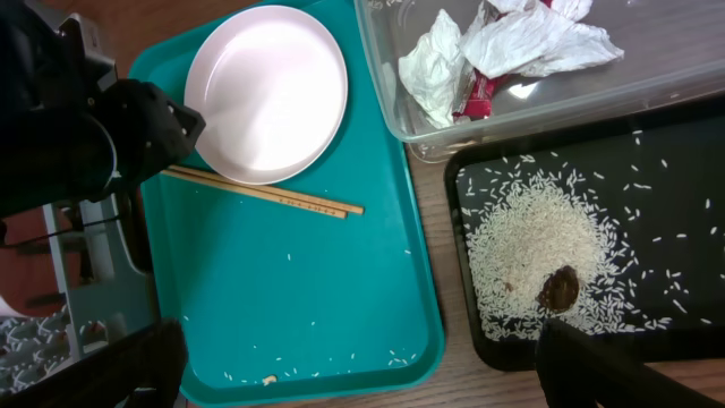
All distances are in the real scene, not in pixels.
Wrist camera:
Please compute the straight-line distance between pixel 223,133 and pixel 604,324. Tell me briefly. It's about 0.415 m.
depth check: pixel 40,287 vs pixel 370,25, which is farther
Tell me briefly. That would be pixel 40,287.
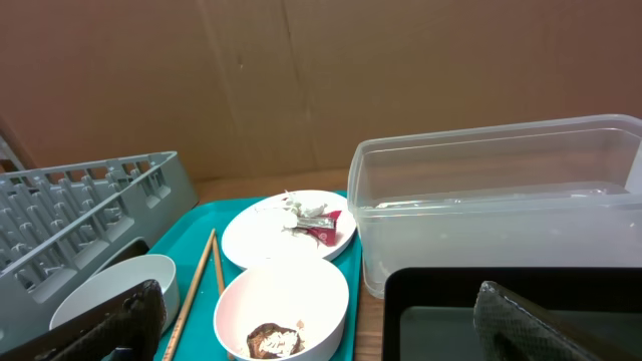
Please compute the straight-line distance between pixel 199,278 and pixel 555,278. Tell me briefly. It's about 0.365 m.
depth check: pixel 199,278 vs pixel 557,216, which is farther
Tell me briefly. That would be pixel 199,278.
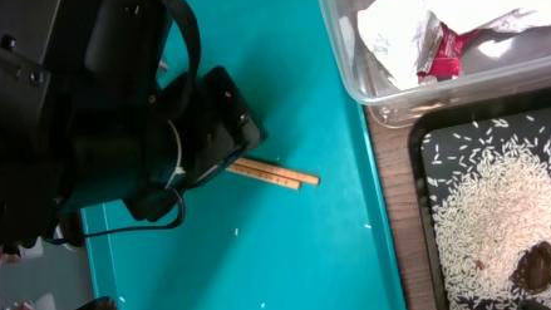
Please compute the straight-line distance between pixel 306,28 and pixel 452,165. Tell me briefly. It's about 0.180 m.
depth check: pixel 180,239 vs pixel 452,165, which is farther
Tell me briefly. That would be pixel 180,239.
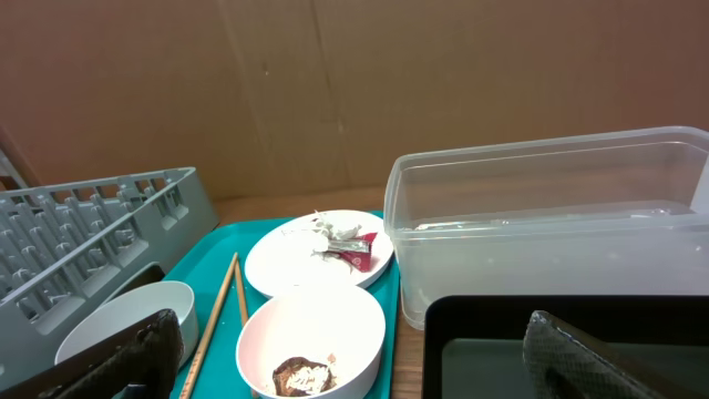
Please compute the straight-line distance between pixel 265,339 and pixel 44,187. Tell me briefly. It's about 0.626 m.
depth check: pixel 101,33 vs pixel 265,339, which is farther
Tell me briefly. That would be pixel 101,33.
